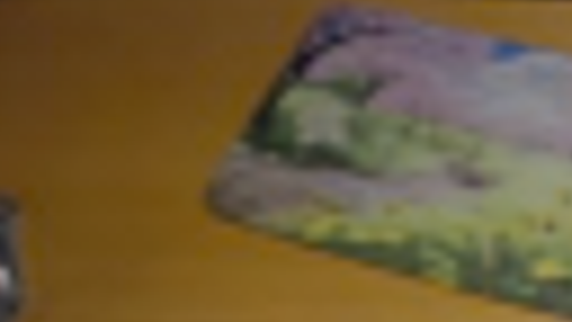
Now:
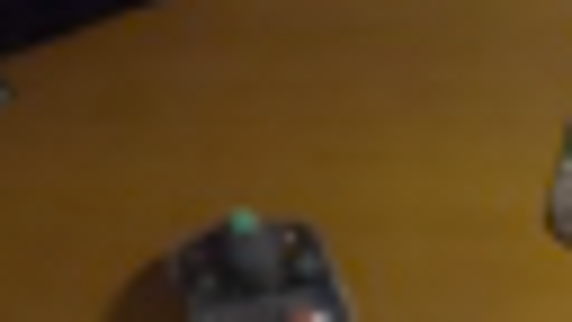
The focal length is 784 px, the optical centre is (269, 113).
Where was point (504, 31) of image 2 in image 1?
[233, 24]
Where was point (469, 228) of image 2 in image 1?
[143, 200]
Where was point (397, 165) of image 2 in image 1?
[104, 148]
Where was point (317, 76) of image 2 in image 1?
[64, 71]
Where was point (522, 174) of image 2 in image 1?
[201, 155]
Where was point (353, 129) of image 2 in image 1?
[78, 118]
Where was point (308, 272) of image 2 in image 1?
out of view
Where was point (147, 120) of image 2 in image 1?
out of view
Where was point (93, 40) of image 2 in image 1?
out of view
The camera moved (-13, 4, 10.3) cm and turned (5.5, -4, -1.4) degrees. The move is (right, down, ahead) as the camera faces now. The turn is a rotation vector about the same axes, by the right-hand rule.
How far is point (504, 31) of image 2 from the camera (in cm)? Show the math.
Match in image 1: (233, 24)
Lens distortion: too large to triangulate
Depth by eye ≈ 46.1 cm
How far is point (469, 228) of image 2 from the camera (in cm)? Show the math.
Match in image 1: (143, 200)
Lens distortion: too large to triangulate
Depth by eye ≈ 33.1 cm
